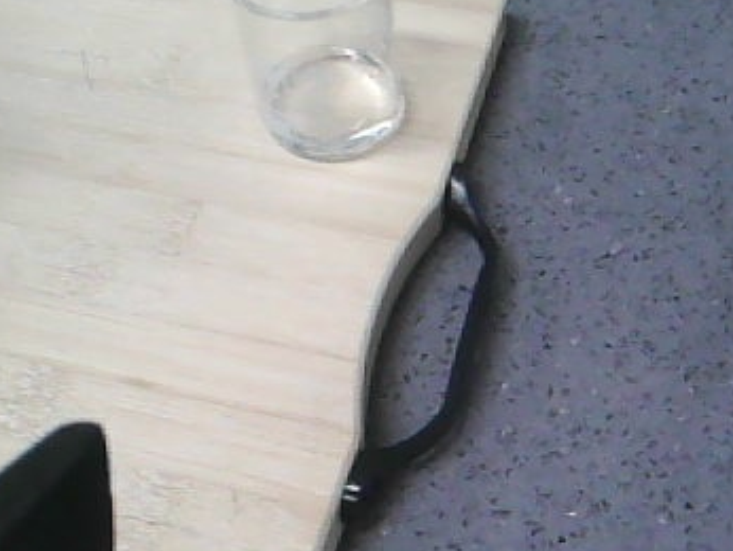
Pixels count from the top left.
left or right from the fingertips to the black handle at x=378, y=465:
left
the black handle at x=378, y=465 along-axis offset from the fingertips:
4.6 inches
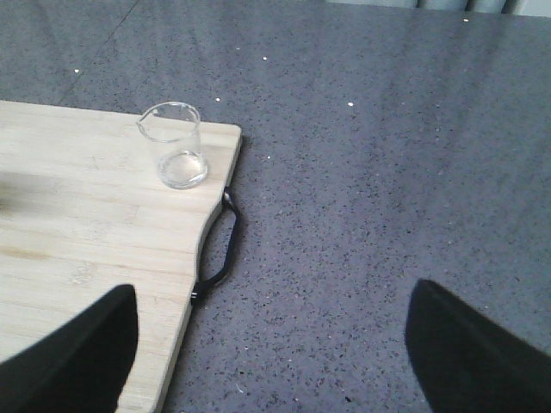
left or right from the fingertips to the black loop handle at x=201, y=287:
left
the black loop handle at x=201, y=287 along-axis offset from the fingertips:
6.9 inches
